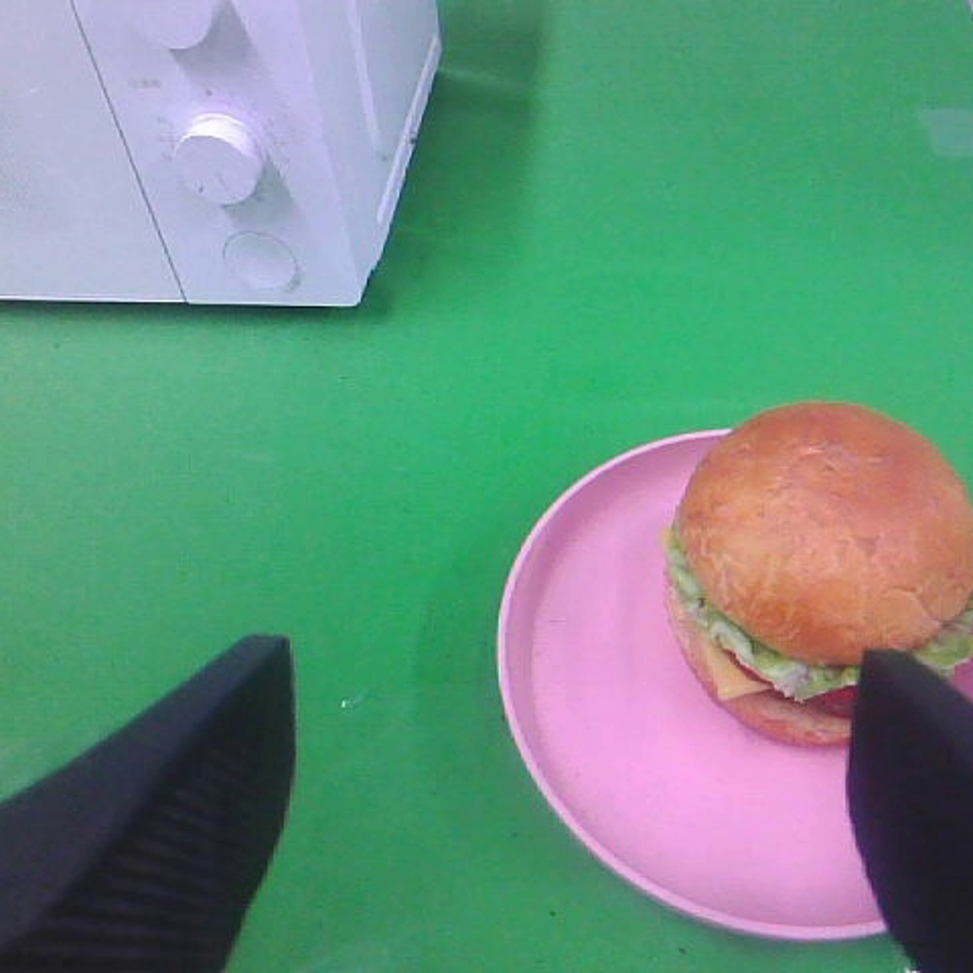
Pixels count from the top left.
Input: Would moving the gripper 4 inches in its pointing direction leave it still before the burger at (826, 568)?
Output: Yes
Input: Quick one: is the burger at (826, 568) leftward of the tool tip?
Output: No
